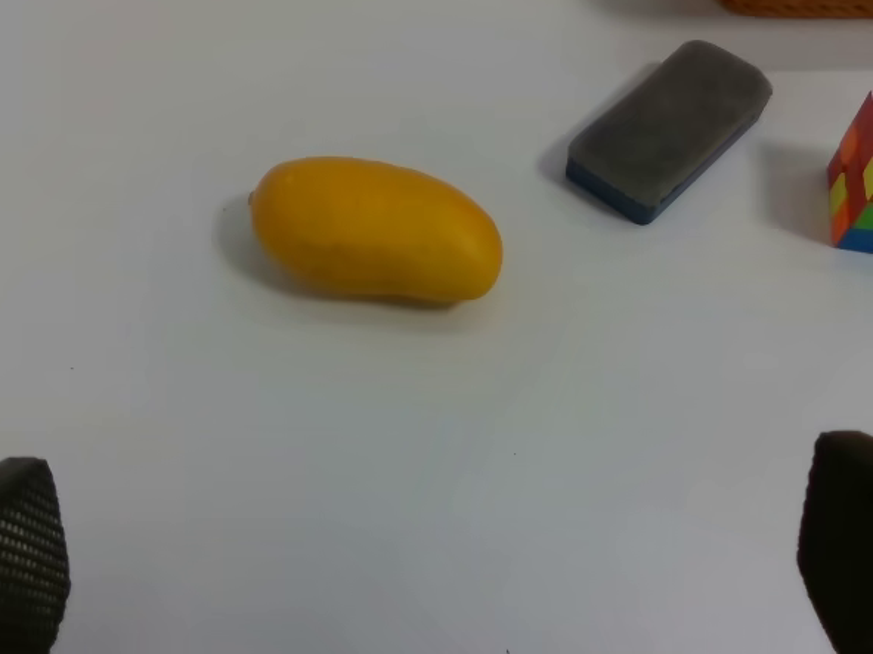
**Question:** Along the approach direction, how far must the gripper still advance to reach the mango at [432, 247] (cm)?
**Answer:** 14.2 centimetres

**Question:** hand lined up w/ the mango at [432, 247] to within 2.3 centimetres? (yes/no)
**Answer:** Yes

